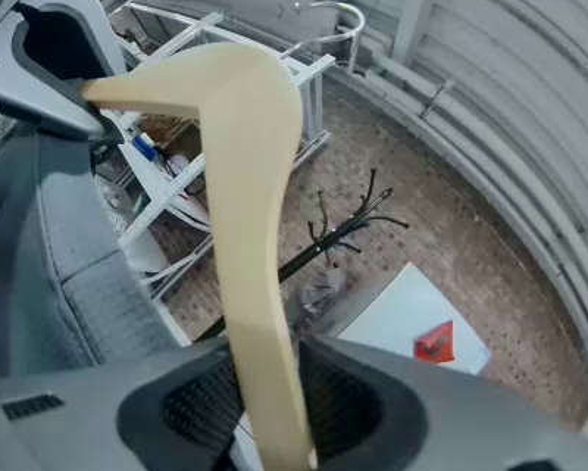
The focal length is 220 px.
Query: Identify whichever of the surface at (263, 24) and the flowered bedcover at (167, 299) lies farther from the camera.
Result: This photo doesn't show any flowered bedcover.
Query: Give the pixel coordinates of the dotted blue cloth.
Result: The camera can't see the dotted blue cloth from here.
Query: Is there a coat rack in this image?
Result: Yes
